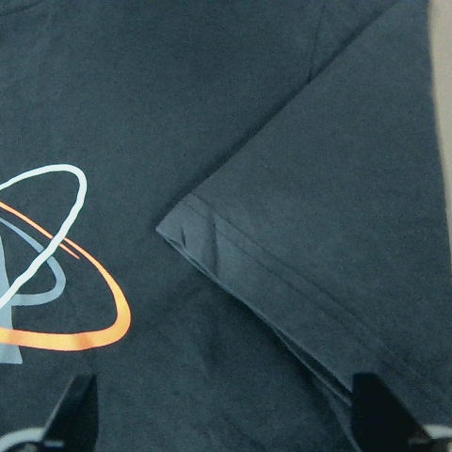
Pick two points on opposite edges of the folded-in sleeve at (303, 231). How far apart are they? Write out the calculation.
Physical size ≈ 12.3 cm
Opposite edges: (173, 246), (446, 216)
Size in pixels = √((446 − 173)² + (246 − 216)²) = 275 px
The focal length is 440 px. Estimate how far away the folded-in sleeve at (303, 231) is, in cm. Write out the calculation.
Depth = focal length × physical size ÷ size in pixels = 440 × 12.3 ÷ 275 = 19.7 cm
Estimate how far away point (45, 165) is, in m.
0.231
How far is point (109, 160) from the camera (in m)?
0.228
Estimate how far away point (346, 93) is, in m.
0.217
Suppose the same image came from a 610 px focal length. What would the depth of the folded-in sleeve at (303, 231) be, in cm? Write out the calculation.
Depth = focal length × physical size ÷ size in pixels = 610 × 12.3 ÷ 275 = 27.3 cm
